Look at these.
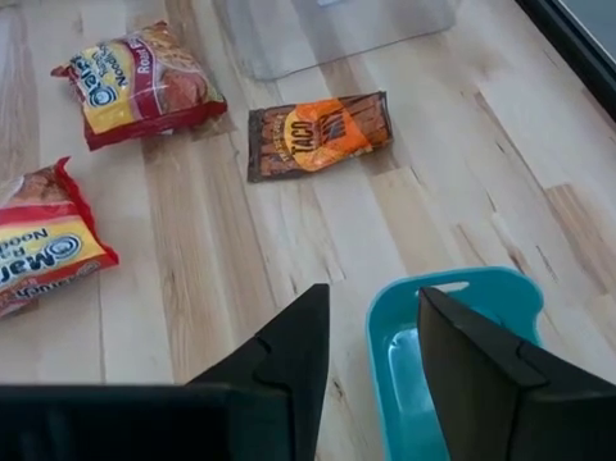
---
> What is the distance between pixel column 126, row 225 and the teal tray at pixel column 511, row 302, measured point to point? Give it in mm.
It's about 288 millimeters.
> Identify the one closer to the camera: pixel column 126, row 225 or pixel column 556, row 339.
Pixel column 556, row 339 is closest.
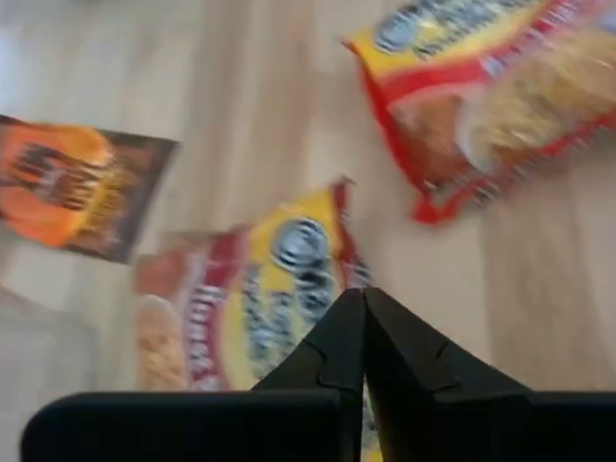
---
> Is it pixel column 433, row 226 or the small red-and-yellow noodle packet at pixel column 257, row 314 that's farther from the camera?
Farther: pixel column 433, row 226
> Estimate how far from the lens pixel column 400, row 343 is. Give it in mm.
It's about 73 millimeters away.
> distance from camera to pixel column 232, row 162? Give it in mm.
The depth is 245 millimeters.
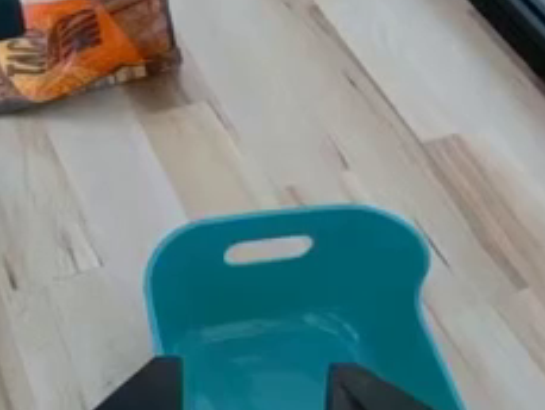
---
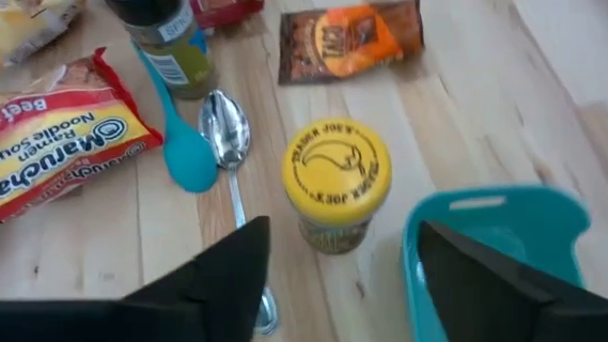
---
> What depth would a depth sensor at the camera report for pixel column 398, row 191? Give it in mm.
Looks like 257 millimeters.
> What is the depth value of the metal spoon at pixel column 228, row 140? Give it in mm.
The depth is 265 millimeters.
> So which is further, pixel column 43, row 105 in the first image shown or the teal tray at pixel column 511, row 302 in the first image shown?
Pixel column 43, row 105 in the first image shown, it's more distant.
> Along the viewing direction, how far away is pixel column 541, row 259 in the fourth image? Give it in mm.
Roughly 215 millimeters.
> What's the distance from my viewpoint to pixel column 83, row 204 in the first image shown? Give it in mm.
That's 328 millimeters.
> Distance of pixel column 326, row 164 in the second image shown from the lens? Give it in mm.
The depth is 231 millimeters.
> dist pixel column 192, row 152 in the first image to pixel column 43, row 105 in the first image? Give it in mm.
Approximately 162 millimeters.
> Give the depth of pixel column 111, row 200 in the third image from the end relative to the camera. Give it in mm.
I'd estimate 248 millimeters.
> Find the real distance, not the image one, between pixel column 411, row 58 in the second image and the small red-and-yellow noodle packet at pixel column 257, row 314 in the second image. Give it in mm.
Just about 144 millimeters.
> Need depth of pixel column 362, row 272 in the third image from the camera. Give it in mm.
299 millimeters, roughly.
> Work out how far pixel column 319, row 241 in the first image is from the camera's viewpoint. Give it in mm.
Looks like 320 millimeters.
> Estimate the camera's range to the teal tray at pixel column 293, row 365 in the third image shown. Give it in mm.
Somewhere near 305 millimeters.
